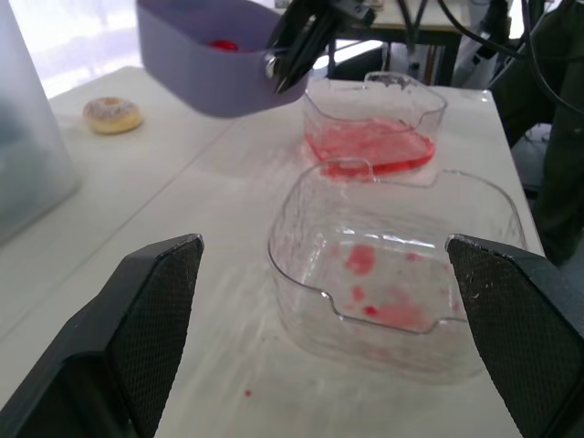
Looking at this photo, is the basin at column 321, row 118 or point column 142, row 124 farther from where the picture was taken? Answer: point column 142, row 124
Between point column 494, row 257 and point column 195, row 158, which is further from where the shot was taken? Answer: point column 195, row 158
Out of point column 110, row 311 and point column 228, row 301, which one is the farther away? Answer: point column 228, row 301
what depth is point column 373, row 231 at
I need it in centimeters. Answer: 32.6 cm
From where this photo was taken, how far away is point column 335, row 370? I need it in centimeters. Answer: 22.1 cm
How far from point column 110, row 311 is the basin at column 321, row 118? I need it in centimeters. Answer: 35.7 cm
